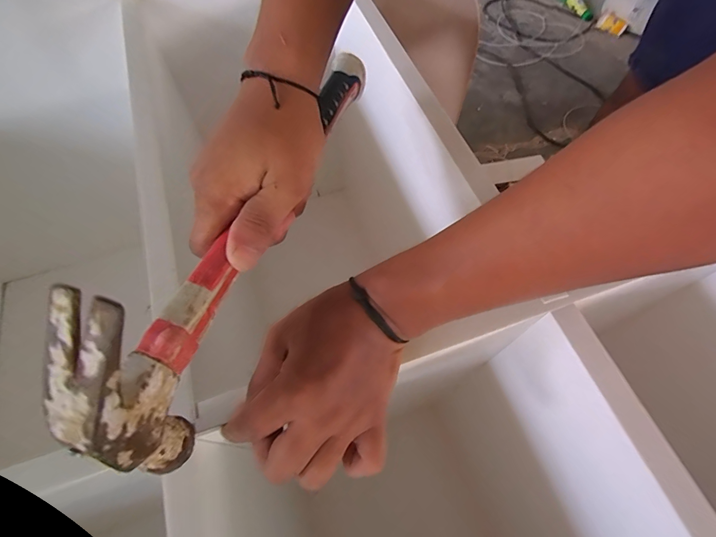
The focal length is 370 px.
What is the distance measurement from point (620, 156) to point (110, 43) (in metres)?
0.67

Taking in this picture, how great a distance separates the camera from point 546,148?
1083 mm

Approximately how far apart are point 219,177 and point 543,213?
0.17 m

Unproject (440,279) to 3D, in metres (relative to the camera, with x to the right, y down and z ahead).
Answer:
(0.046, 0.006, 0.208)

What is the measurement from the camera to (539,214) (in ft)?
0.58

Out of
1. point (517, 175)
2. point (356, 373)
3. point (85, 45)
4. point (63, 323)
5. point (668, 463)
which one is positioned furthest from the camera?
point (517, 175)

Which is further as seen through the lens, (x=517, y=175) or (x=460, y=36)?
(x=517, y=175)

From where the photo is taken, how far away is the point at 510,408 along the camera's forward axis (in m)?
0.76

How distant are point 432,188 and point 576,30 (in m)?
1.38

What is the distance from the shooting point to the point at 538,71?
127.3cm

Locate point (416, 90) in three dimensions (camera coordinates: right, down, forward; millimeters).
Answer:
(63, -191, 399)

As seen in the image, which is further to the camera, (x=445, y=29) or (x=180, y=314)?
(x=445, y=29)

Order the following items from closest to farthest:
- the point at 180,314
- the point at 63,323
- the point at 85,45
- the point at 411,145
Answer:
the point at 63,323, the point at 180,314, the point at 411,145, the point at 85,45

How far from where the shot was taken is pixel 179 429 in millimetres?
213

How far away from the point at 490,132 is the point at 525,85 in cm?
22.6

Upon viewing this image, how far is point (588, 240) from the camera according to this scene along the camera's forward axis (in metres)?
0.17

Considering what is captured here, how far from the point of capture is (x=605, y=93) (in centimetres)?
118.2

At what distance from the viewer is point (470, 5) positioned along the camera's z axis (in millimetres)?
662

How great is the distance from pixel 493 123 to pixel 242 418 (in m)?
1.24

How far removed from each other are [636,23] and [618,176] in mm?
1669

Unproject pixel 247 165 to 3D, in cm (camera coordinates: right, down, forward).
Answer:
(-6.0, -5.6, 20.3)

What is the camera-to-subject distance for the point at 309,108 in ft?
0.73

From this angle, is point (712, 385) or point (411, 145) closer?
point (411, 145)
